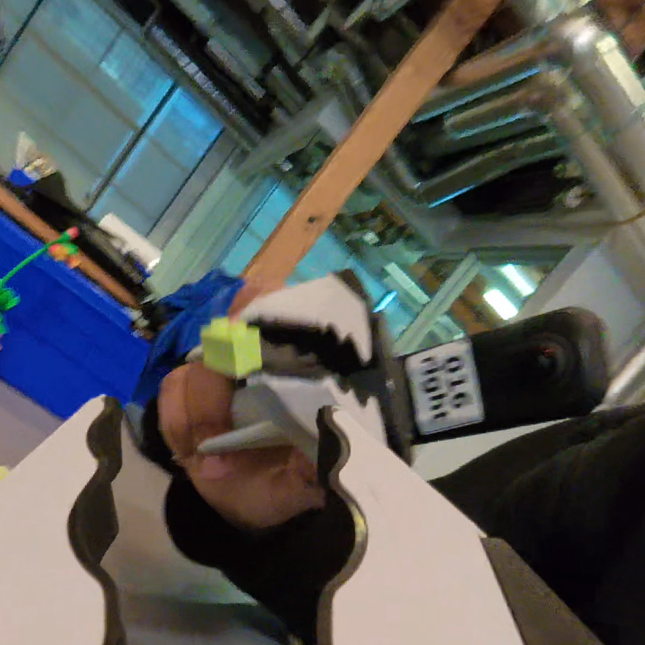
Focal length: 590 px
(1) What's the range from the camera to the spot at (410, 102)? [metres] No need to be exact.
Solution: The depth of the spot at (410, 102) is 3.3 m.
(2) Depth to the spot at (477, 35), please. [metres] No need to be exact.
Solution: The distance between the lens and the spot at (477, 35) is 3.8 m.
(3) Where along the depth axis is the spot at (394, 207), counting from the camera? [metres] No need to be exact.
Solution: The spot at (394, 207) lies at roughly 4.9 m from the camera.
